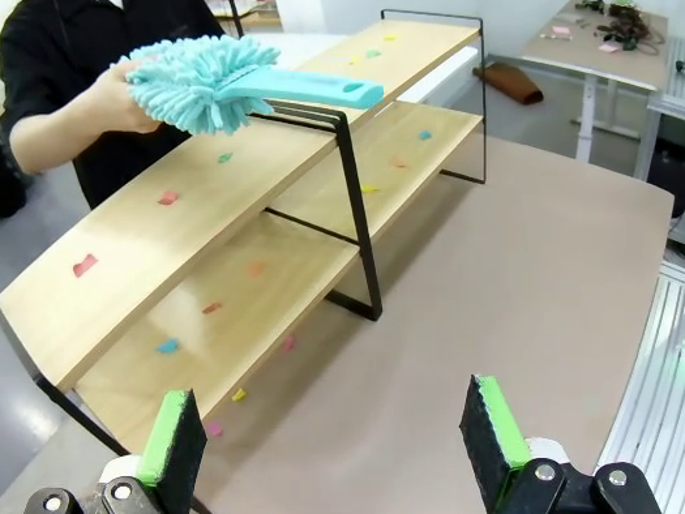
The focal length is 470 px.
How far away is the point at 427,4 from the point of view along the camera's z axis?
2.642 metres

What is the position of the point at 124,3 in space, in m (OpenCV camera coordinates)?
(-0.405, -0.482, 0.737)

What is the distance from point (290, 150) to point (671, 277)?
86.6 centimetres

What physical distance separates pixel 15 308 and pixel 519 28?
3.820m

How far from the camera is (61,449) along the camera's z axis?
63.55 inches

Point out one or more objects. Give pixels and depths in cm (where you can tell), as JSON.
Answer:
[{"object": "shelves", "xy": [176, 231], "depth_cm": 44.3}, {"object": "teal fluffy duster", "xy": [195, 81]}]

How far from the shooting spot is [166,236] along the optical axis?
17.32 inches

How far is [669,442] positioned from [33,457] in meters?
2.197

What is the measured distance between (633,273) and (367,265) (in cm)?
48.3

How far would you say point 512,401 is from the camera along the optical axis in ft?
2.008

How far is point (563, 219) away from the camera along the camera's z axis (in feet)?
2.791

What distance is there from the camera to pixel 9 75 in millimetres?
619

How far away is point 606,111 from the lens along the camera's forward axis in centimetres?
275.2

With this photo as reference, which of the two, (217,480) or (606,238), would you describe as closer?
(217,480)

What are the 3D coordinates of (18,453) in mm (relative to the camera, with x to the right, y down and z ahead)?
(-1426, 851, 1612)

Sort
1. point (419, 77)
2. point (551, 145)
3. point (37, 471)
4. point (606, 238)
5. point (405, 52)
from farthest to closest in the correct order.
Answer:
point (551, 145), point (37, 471), point (606, 238), point (405, 52), point (419, 77)

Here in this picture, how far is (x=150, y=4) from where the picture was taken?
2.591 ft

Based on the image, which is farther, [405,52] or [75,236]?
[405,52]
